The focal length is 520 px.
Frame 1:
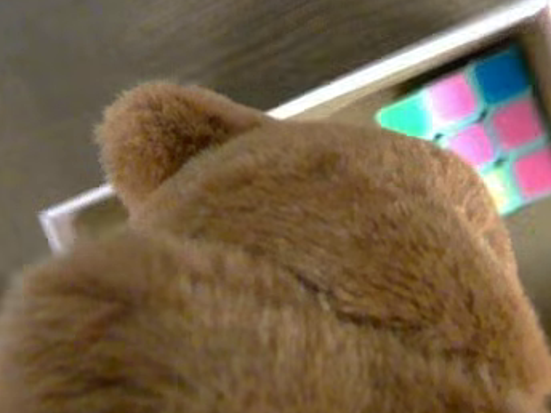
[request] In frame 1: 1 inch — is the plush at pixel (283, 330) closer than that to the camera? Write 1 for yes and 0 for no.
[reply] 0
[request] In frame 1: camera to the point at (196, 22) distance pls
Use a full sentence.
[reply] In camera coordinates, the point at (196, 22) has a depth of 10.9 inches.
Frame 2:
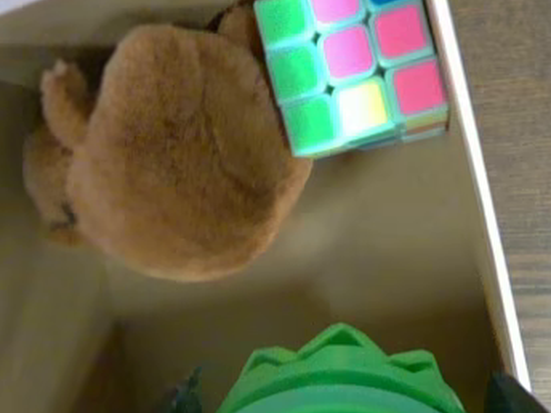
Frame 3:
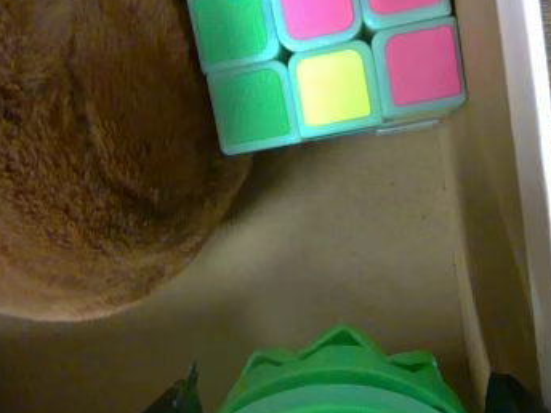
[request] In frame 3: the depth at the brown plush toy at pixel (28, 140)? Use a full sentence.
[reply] From where the picture was taken, the brown plush toy at pixel (28, 140) is about 3.9 inches away.
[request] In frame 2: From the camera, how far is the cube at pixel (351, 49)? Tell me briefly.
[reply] The cube at pixel (351, 49) sits 7.0 inches from the camera.
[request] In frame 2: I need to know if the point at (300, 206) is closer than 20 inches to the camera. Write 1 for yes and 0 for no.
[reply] 1
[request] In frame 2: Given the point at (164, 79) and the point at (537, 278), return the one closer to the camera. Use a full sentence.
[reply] Of the point at (164, 79) and the point at (537, 278), the camera is closer to the point at (164, 79).
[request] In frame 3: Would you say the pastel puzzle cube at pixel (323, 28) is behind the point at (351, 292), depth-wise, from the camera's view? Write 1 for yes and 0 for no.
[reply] 0
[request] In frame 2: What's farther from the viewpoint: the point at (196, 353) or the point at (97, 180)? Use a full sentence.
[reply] For the point at (196, 353) versus the point at (97, 180), the deeper object is the point at (196, 353).
